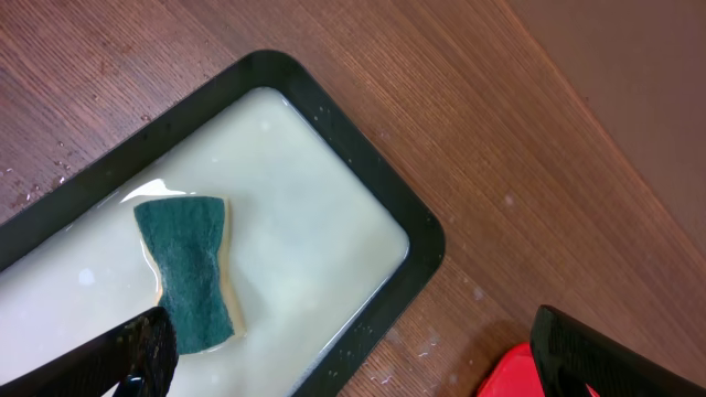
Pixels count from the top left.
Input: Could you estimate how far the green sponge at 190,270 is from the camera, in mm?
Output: About 201 millimeters
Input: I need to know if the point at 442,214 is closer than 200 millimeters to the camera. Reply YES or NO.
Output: NO
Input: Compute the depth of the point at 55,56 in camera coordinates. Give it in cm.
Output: About 22.5 centimeters
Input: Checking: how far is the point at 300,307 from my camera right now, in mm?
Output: About 247 millimeters
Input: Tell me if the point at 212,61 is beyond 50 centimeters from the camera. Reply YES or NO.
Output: NO
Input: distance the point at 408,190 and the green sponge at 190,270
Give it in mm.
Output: About 146 millimeters
